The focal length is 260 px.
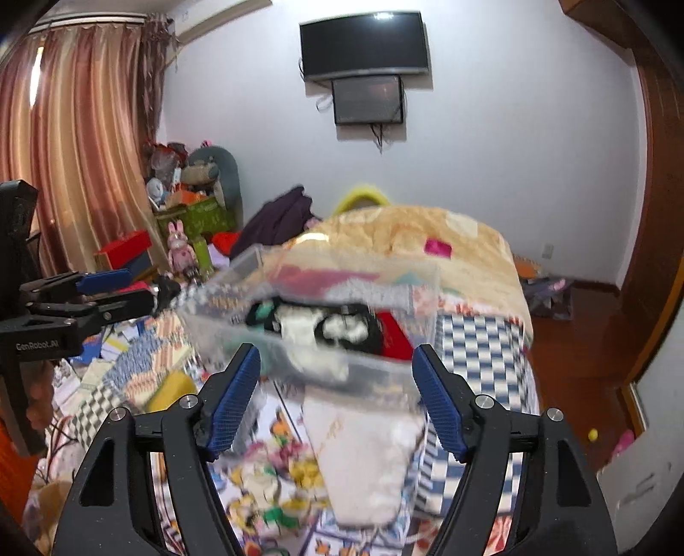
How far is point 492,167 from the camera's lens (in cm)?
122.6

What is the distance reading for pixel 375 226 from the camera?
828 millimetres

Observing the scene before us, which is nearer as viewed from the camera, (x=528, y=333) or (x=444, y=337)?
(x=444, y=337)

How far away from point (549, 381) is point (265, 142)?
2099 millimetres

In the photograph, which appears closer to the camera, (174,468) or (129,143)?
(174,468)

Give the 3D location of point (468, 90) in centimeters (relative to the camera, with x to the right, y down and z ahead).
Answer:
(75.2, -107.9, 103.8)

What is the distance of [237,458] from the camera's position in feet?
0.561

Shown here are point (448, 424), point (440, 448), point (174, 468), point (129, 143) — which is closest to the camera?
point (174, 468)

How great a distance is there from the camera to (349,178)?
1534 mm

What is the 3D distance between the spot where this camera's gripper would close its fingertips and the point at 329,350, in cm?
6.0

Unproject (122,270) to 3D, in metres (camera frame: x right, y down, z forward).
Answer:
(-0.193, -0.012, 0.184)

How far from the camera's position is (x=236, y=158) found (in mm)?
1652

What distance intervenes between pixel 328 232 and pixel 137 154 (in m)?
1.742

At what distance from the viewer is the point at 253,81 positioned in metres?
1.322

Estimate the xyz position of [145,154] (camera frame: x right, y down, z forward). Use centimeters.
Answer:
(-148.6, -101.8, 149.6)

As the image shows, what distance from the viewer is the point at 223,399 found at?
0.073 m

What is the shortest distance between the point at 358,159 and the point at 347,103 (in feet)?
1.161

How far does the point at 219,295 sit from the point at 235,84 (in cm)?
182.7

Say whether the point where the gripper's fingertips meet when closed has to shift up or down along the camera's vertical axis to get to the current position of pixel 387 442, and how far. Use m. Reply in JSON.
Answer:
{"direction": "down", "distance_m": 0.080}

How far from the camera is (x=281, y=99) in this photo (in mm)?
1363

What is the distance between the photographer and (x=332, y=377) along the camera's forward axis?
20.6cm

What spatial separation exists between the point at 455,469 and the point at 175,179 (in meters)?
2.033

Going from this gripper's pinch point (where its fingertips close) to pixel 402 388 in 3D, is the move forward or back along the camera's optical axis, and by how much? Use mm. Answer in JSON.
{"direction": "forward", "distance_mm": 54}

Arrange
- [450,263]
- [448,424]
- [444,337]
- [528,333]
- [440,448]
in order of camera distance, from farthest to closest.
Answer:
1. [450,263]
2. [528,333]
3. [444,337]
4. [440,448]
5. [448,424]

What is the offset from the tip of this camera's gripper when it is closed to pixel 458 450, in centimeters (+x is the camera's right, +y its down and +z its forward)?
(3.4, 1.1, -7.1)

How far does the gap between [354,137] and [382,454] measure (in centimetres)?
158.2

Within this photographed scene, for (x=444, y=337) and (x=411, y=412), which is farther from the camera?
(x=444, y=337)
